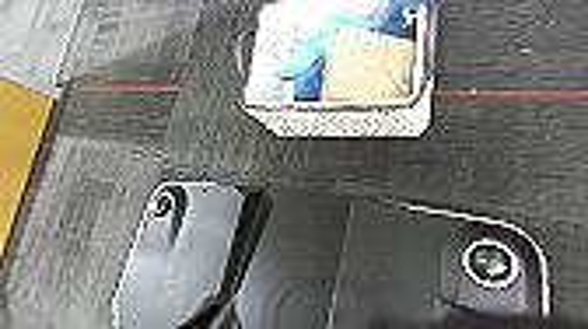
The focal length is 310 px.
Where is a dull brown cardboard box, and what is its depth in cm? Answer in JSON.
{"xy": [369, 57], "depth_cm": 58.2}
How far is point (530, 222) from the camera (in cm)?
56.4
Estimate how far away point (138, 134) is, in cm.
109.8
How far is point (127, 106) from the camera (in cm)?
116.0
